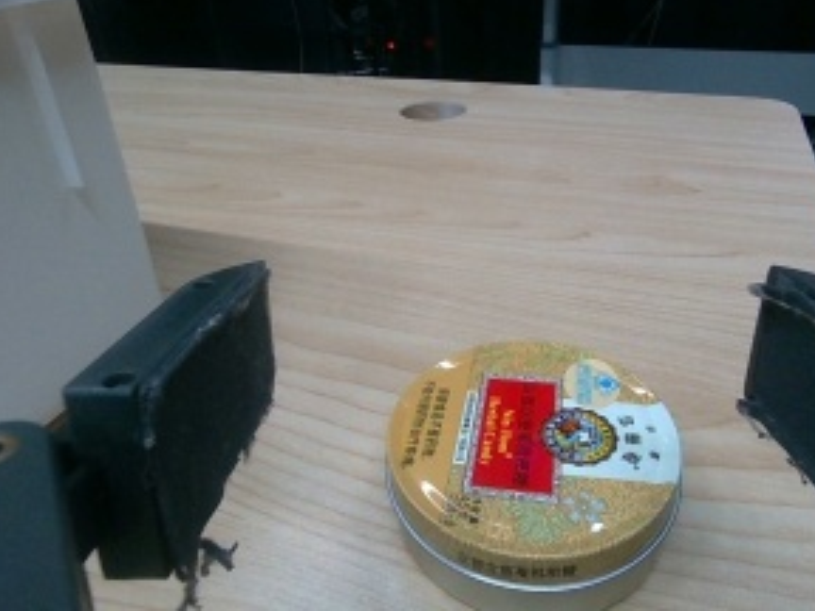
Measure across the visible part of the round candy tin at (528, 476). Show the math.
Actual span ≈ 6.5 cm
Endpoints: (389, 476), (680, 476)
Span in the image = 680 − 389 = 291 px
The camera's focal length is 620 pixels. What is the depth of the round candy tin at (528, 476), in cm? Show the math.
Depth = focal length × actual span / span in the image = 620 × 6.5 / 291 = 13.8 cm
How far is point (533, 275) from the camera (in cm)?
25.8
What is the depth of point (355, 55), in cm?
189.0
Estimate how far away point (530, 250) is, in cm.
27.6
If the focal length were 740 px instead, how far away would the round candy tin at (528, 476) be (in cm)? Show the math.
Depth = focal length × actual span / span in the image = 740 × 6.5 / 291 = 16.5 cm
